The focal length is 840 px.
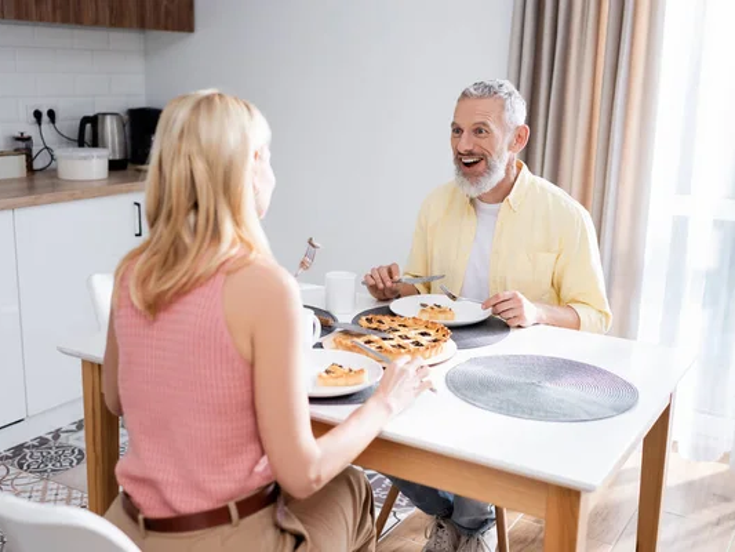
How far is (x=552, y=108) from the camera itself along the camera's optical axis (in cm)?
307

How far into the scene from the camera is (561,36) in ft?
9.92

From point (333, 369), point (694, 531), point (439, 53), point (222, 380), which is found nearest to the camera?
point (222, 380)

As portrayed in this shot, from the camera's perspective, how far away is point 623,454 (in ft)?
4.50

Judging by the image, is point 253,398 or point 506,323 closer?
point 253,398

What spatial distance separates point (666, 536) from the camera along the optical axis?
2.58m

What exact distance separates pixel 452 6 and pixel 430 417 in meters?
2.31

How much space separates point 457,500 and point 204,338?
1.18 meters

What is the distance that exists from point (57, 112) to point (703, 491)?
10.3ft

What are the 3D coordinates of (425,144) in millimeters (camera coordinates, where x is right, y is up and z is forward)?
(243, 552, 3531)

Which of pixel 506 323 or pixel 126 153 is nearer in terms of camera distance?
pixel 506 323

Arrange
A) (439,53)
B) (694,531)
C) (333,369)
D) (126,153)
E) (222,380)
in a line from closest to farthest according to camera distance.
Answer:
(222,380) → (333,369) → (694,531) → (439,53) → (126,153)

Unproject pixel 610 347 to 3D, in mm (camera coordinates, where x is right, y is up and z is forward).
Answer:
(550, -161, 1904)

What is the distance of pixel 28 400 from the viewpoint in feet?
10.6

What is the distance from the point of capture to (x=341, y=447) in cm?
134

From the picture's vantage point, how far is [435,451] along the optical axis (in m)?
1.39

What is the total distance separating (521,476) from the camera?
53.3 inches

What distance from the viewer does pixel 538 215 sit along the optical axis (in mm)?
2376

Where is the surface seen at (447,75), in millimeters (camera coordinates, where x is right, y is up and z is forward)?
(325, 815, 3423)

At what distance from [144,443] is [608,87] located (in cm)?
224

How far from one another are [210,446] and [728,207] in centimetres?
228

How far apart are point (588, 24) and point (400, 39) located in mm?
842

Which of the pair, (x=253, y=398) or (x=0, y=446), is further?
(x=0, y=446)
